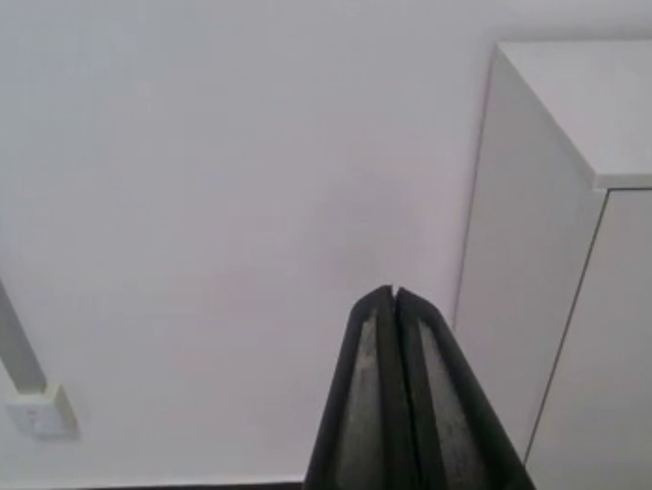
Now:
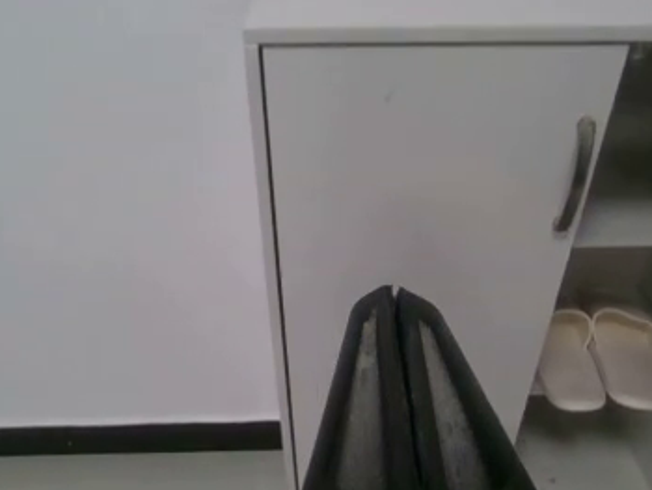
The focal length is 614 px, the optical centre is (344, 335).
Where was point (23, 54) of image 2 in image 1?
[221, 140]
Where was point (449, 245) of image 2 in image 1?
out of view
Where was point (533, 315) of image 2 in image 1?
out of view
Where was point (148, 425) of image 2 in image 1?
[279, 484]
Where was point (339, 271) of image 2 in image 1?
[611, 392]
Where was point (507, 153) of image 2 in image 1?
out of view
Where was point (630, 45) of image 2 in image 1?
out of view
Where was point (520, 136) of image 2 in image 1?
out of view
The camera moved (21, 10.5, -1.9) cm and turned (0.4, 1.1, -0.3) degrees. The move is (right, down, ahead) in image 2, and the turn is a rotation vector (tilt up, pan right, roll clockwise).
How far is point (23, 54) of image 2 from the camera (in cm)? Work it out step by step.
In image 1: (221, 140)
Lens distortion: small
With the camera's turn undone = (221, 140) rotated by (-0.4, -1.1, 0.3) degrees = (210, 143)
Disparity in x = 210 - 23 = 187 px
Pixels from centre = 210 - 344 = -134 px
Depth = (focal length · move right - pixels from centre · move ahead) / disparity = (614 · 21 - (-134) · (-1.9)) / 187 = (12894 - 254.6) / 187 = 12639.4 / 187 = 67.6 cm
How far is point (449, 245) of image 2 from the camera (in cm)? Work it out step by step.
In image 1: out of view, so can't triangulate
Depth ≈ 51.0 cm
